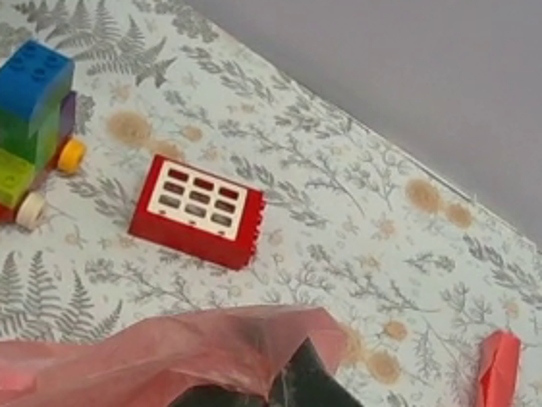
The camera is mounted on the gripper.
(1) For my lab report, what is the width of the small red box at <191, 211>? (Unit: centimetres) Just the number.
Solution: 6.7
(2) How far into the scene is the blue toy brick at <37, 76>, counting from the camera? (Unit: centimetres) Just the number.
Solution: 50.5
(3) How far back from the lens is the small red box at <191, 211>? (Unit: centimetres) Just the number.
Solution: 60.3
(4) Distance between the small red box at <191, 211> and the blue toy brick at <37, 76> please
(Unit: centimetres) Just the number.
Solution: 16.1
